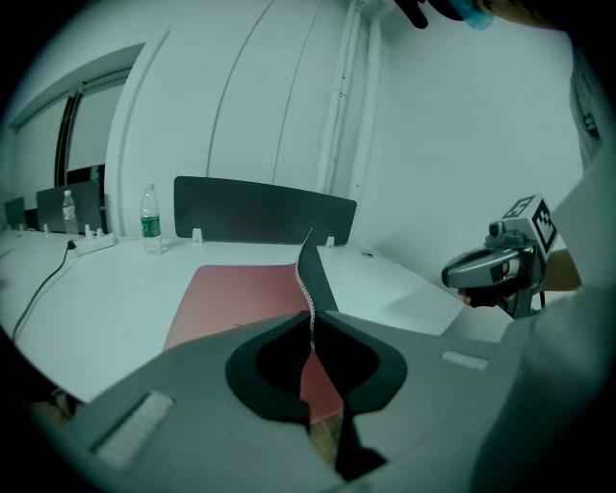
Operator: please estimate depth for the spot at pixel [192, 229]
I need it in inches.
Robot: 18.5 inches
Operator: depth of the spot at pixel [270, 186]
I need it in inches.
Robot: 20.8 inches
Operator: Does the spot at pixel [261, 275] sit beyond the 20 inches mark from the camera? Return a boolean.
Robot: false
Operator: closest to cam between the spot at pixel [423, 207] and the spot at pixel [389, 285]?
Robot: the spot at pixel [389, 285]
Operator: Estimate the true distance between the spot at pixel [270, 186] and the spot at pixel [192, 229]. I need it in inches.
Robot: 13.9 inches
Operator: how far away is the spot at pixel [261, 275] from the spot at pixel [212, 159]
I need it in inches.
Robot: 21.5 inches
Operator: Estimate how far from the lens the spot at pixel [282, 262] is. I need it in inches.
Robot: 19.3 inches
